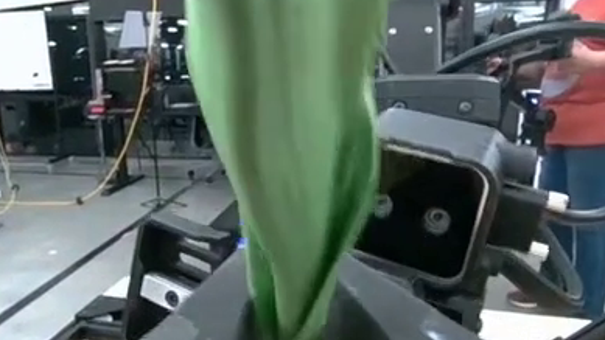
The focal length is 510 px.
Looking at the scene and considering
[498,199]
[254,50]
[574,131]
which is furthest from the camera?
[574,131]

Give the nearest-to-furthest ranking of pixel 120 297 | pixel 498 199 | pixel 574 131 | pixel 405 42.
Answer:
1. pixel 498 199
2. pixel 405 42
3. pixel 120 297
4. pixel 574 131

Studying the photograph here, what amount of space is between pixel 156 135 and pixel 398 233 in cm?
466.1

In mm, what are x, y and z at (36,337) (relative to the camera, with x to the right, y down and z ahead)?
(-1205, 762, 2127)

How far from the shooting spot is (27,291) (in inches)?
101.19

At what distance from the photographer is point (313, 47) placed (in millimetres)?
65

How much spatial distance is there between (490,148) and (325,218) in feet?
0.359

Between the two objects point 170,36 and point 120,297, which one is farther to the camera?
point 170,36

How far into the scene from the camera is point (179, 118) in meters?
4.641

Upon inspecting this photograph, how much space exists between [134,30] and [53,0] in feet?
3.832

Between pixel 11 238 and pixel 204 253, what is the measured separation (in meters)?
3.788

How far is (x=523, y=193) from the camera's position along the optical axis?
0.556 feet

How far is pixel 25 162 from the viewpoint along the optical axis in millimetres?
5112

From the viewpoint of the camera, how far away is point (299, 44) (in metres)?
0.065

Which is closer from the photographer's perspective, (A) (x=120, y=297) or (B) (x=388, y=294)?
(B) (x=388, y=294)

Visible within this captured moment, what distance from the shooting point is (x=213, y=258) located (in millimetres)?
193

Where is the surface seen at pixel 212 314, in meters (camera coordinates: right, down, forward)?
(-0.013, 0.021, 0.072)

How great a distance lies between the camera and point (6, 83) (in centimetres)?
467.7

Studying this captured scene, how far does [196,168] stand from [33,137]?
1.817m

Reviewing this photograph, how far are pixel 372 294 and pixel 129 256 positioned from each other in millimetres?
3238

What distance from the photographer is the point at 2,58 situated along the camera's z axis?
4.630m

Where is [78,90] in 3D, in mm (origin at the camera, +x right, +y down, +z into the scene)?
(-2210, -785, 4759)
